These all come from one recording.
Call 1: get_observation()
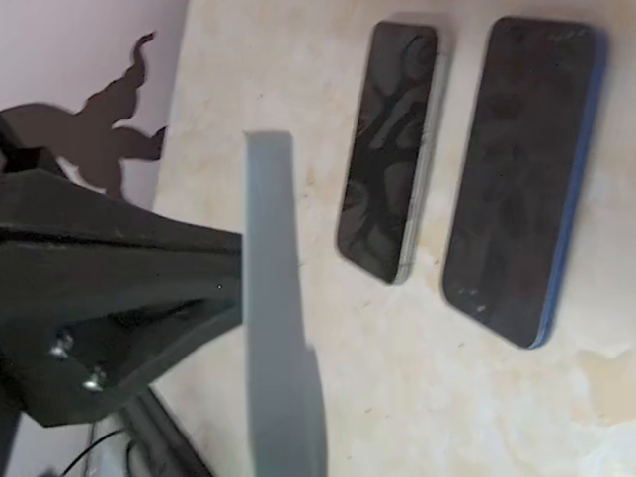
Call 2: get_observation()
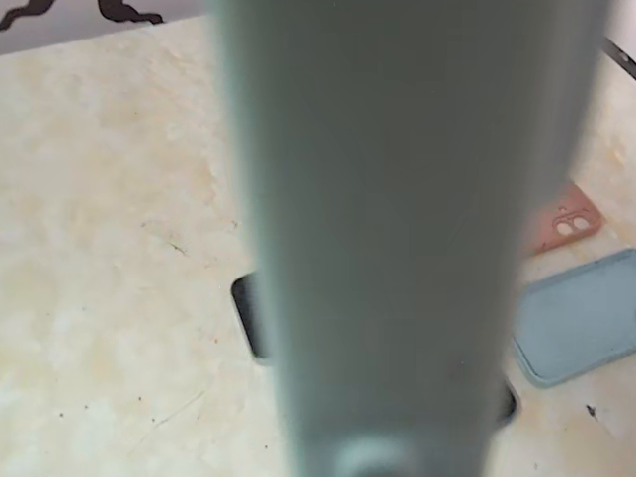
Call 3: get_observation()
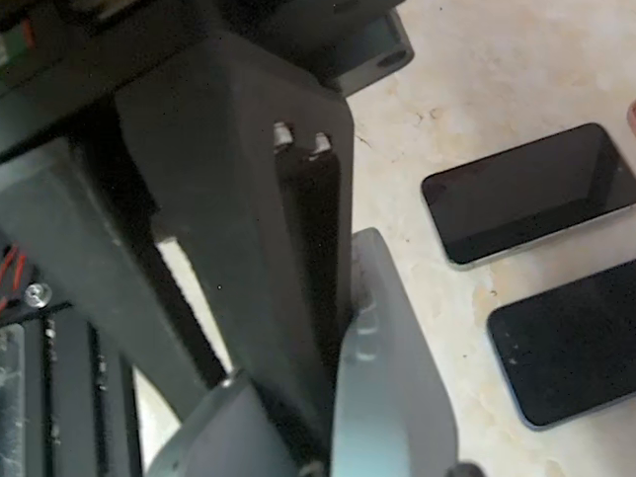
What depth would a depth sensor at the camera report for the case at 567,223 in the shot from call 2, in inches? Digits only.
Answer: 22.3
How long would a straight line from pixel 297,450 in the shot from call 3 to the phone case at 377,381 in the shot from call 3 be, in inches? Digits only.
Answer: 1.0
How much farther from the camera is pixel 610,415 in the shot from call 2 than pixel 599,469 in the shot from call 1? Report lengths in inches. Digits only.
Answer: 7.0
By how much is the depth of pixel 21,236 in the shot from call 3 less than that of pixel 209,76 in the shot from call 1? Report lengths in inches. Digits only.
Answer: 20.3
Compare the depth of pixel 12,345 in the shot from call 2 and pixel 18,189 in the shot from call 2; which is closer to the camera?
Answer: pixel 12,345 in the shot from call 2
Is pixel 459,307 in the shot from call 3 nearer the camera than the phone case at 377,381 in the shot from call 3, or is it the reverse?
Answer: phone case at 377,381 in the shot from call 3
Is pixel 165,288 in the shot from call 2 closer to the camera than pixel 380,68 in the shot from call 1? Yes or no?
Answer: No.
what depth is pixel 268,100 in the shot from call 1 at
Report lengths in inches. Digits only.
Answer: 21.4
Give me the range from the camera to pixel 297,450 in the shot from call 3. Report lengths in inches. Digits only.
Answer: 4.8
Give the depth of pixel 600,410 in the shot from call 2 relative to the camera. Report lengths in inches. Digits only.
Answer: 18.6
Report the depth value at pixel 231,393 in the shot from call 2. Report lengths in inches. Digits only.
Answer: 18.9
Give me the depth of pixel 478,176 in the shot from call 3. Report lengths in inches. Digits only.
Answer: 18.3
